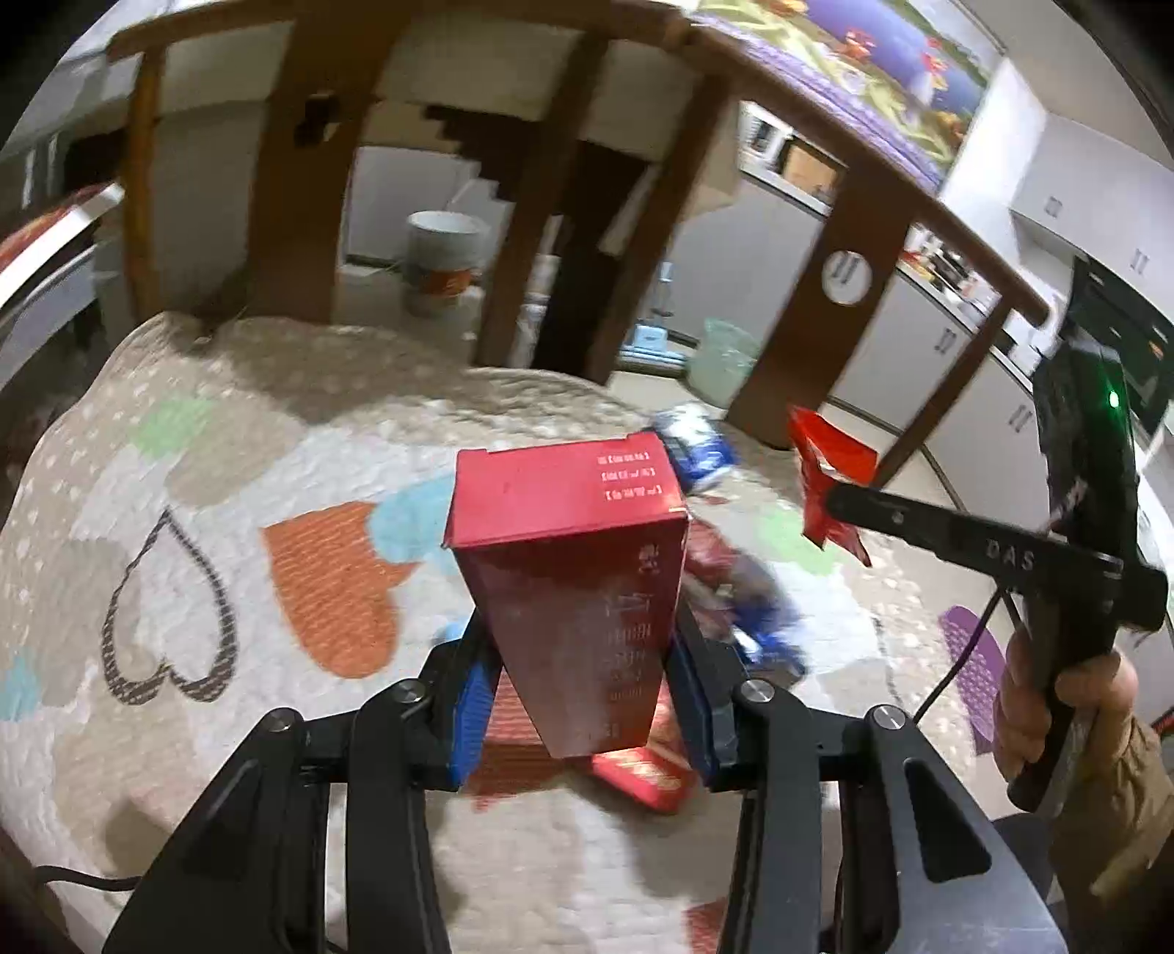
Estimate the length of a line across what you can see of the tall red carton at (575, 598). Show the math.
Real size ≈ 4.0 cm
Endpoints: (477, 609), (678, 587)
Size in the image = √((678 − 477)² + (609 − 587)²) = 202 px
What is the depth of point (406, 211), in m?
1.25
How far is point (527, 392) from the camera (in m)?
0.36
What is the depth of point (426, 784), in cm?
6.1
